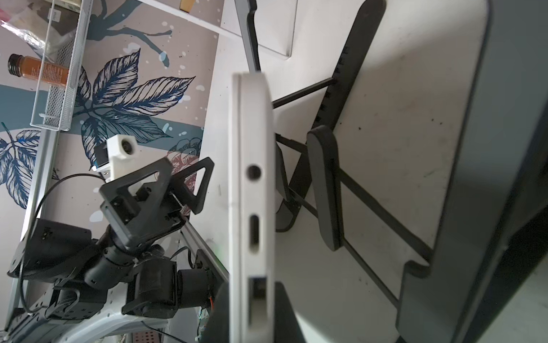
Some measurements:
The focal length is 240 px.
Question: Between the black folding stand at x=326, y=183 and pixel x=74, y=242, how much farther out is the latter?
Options: 4.2 cm | 8.5 cm
Answer: 8.5 cm

Question: Between pixel x=226, y=335 and pixel x=452, y=24, how much farther out is the latter?
Options: 11.7 cm | 50.6 cm | 19.1 cm | 31.0 cm
Answer: 11.7 cm

Question: Between pixel x=420, y=152 and pixel x=299, y=316, how much farther out is the latter?
Options: 8.4 cm | 4.7 cm
Answer: 8.4 cm

Question: Depth reading at pixel x=415, y=116?
Options: 20.1 cm | 13.3 cm
Answer: 20.1 cm

Question: Please tell me the depth of pixel x=379, y=80 as seen from the camera.
Options: 23.0 cm | 12.3 cm
Answer: 23.0 cm

